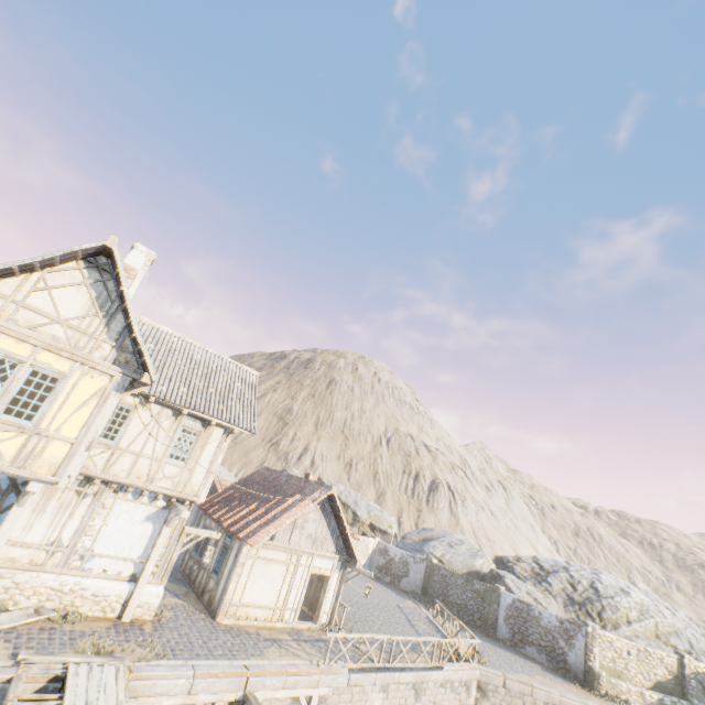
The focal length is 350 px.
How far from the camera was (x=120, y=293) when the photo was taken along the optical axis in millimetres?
9648

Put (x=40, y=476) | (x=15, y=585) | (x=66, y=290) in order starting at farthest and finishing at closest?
(x=15, y=585)
(x=66, y=290)
(x=40, y=476)

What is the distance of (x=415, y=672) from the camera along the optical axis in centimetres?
1512

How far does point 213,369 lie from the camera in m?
15.6

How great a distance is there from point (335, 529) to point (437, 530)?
87.3ft

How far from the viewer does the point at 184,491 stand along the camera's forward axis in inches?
521

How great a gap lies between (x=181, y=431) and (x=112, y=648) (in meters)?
6.35

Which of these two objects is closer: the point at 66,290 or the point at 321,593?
the point at 66,290

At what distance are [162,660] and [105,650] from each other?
157cm

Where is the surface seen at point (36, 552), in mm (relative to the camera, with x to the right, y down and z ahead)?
(-9820, 6221, 10969)

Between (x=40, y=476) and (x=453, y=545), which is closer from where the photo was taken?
(x=40, y=476)

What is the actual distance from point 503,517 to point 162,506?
3290 inches

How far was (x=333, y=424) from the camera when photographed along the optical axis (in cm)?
7481

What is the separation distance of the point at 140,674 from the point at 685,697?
29997 millimetres

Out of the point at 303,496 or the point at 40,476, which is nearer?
the point at 40,476

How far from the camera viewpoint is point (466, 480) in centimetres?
7456

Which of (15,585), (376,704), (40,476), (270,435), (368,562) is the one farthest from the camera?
(270,435)

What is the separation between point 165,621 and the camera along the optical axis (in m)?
12.6

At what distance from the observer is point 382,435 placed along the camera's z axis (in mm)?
78188

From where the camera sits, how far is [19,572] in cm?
1057

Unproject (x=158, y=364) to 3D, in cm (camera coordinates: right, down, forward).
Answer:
(-761, 45, 1380)

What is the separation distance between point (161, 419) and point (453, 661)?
700 inches

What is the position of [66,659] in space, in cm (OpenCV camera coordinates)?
(-715, 767, 881)
